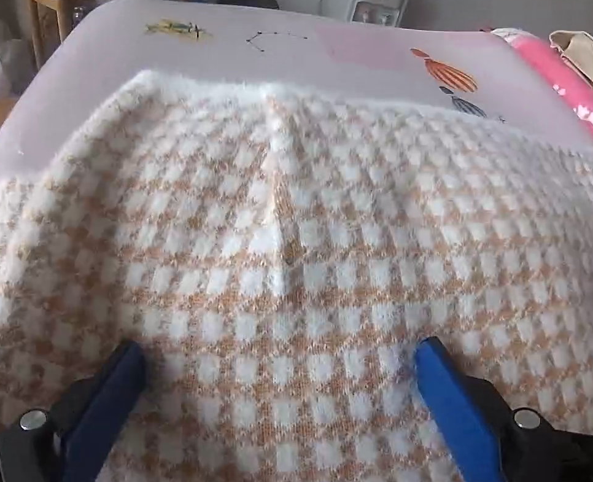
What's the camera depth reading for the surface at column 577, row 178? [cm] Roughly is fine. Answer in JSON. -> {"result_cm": 19}
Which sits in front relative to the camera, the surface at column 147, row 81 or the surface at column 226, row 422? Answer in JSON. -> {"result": "surface at column 226, row 422"}
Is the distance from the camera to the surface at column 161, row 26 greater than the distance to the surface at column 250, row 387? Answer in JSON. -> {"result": true}
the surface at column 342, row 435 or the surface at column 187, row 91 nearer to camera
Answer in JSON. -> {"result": "surface at column 342, row 435"}
